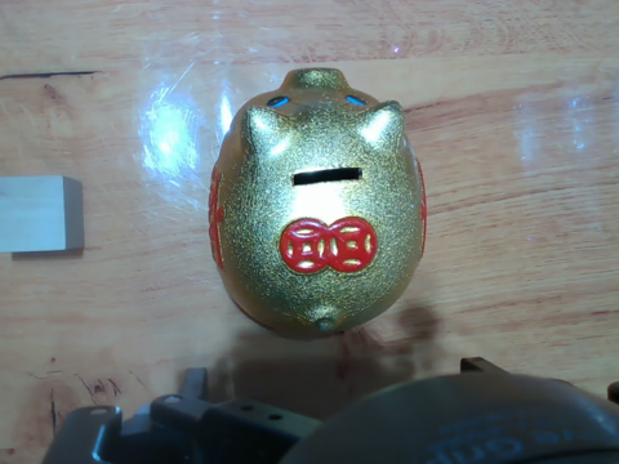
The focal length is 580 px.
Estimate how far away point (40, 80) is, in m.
0.425
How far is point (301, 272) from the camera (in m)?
0.308
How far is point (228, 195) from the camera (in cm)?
33.0
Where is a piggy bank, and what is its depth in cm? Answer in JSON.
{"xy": [319, 201], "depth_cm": 30.5}
